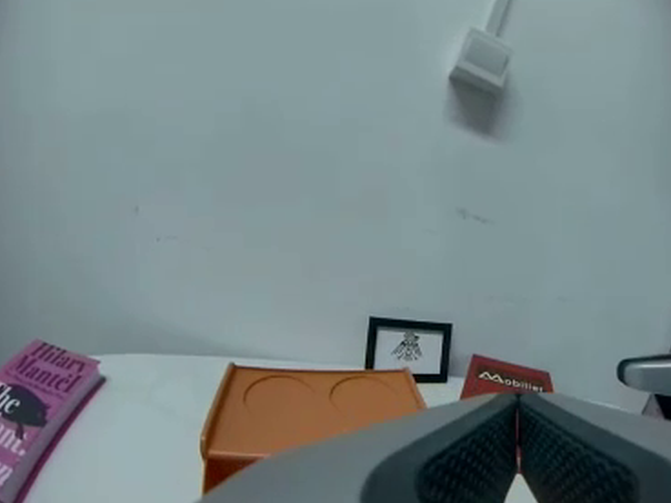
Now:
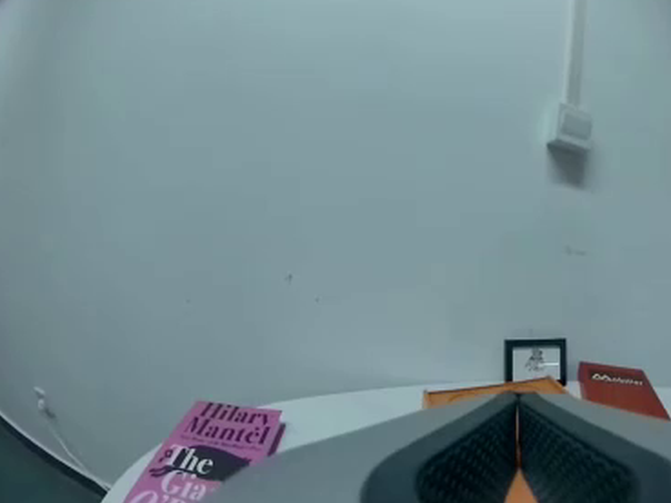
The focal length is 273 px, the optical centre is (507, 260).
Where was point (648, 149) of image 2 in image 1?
[585, 111]
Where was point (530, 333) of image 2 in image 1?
[405, 312]
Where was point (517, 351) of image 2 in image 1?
[384, 332]
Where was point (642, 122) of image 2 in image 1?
[583, 79]
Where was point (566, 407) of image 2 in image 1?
on the gripper
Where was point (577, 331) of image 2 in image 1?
[466, 316]
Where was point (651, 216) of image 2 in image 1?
[580, 191]
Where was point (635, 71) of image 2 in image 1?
[583, 23]
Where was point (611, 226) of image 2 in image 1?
[525, 192]
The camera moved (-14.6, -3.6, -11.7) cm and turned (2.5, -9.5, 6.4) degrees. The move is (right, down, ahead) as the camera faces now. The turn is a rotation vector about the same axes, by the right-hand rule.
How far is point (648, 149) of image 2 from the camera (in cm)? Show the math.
Same point in image 1: (585, 111)
Lens distortion: too large to triangulate
Depth by eye ≈ 65.3 cm
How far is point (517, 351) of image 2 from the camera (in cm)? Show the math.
Same point in image 1: (384, 332)
Lens distortion: too large to triangulate
Depth by eye ≈ 59.0 cm
